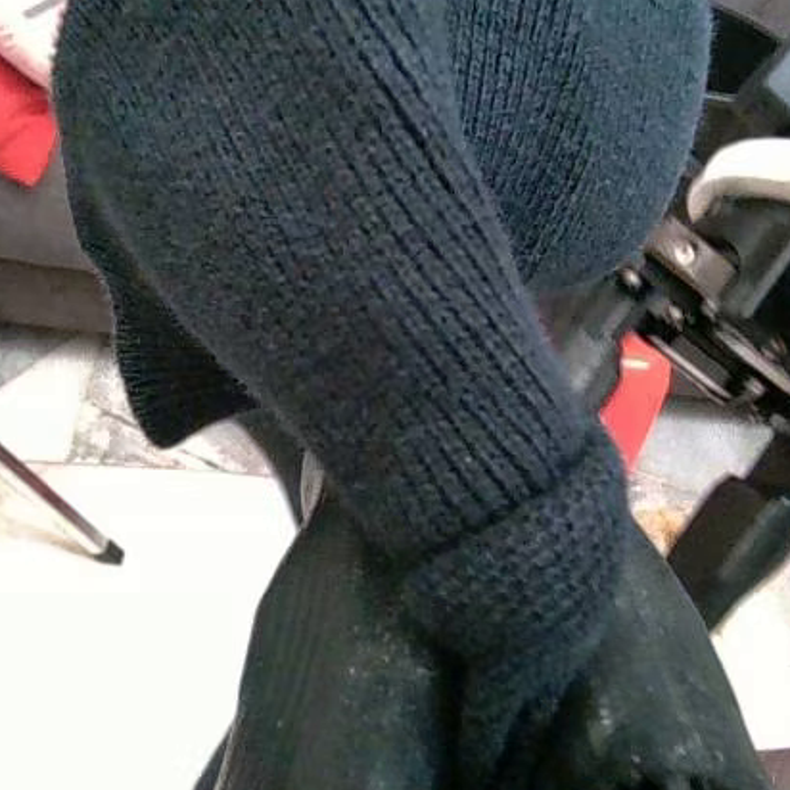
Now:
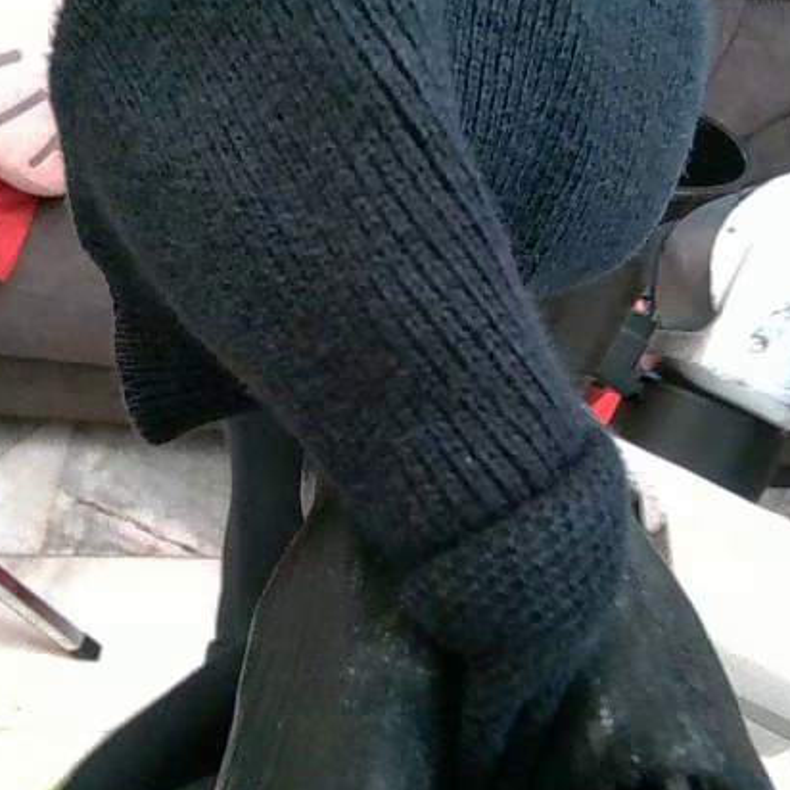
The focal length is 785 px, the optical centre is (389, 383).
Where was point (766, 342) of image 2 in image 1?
moved
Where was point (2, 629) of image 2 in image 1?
[30, 531]
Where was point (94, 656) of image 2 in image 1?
[118, 561]
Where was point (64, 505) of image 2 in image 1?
[91, 416]
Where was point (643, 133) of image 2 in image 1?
on the gripper
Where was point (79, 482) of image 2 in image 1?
[106, 395]
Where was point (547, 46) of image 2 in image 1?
on the gripper
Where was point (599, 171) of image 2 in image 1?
on the gripper
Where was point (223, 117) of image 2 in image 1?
on the gripper
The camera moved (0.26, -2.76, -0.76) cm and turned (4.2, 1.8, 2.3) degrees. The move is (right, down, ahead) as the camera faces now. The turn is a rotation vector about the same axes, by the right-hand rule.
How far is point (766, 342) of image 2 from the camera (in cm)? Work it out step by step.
Match in image 1: it moved, so can't triangulate
Estimated depth ≈ 22.6 cm
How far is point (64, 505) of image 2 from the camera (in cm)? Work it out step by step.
Match in image 1: (91, 416)
Lens distortion: small
With the camera's turn undone = (91, 416) rotated by (-4.2, -1.8, -2.3) degrees = (63, 487)
Disparity in y = 487 − 505 = -18 px
Pixels from centre = 487 − 383 = 104 px
Depth = (focal length × move down − pixels from centre × move ahead) / disparity = (785 × (-2.76) − 104 × (-0.76)) / (-18) = (-2166.6 − (-79.04)) / (-18) = -2087.56 / (-18) = 116.0 cm
